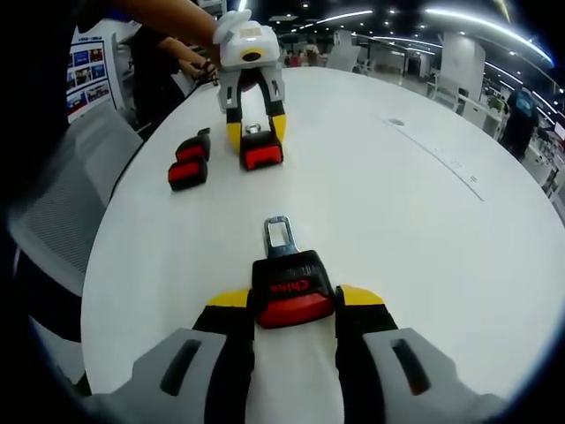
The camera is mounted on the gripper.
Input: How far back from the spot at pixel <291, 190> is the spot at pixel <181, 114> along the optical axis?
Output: 33.5cm
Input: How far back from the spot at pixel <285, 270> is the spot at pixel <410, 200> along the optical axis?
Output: 6.8cm
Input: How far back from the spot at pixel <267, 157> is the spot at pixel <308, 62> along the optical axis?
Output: 293.3cm
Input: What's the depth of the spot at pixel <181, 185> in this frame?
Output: 21.1cm
